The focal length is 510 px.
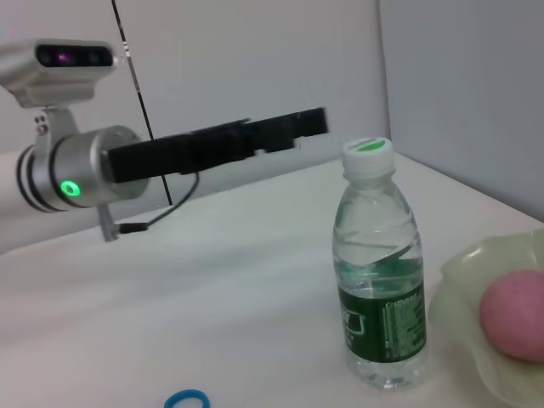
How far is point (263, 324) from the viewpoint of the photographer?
1.515 feet

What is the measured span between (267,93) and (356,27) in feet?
0.514

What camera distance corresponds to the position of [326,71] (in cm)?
75.3

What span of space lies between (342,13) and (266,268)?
0.393 m

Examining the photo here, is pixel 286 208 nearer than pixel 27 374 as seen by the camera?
No

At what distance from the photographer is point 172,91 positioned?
70.2cm

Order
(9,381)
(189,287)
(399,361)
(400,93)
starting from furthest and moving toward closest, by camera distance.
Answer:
(400,93) → (189,287) → (9,381) → (399,361)

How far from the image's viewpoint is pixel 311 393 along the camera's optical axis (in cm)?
37.9

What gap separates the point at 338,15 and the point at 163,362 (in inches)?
20.58

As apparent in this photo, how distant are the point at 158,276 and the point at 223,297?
97 millimetres

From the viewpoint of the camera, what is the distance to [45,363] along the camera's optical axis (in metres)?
0.462

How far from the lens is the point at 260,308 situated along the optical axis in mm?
484

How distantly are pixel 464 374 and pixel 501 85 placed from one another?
1.073 feet

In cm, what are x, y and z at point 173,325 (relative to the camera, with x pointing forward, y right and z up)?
(48.1, -9.7, -11.2)

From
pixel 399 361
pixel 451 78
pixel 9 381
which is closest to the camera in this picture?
pixel 399 361

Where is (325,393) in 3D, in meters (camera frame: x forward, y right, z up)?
(0.378, 0.034, -0.137)

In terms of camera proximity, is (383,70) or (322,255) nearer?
(322,255)

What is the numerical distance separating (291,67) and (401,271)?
18.64 inches

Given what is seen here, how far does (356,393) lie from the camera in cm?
37.2

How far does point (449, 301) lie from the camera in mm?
374

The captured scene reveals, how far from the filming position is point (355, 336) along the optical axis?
0.360 m

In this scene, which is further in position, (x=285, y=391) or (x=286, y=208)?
(x=286, y=208)

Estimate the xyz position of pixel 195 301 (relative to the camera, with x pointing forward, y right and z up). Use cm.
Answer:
(51.3, -8.1, -9.5)
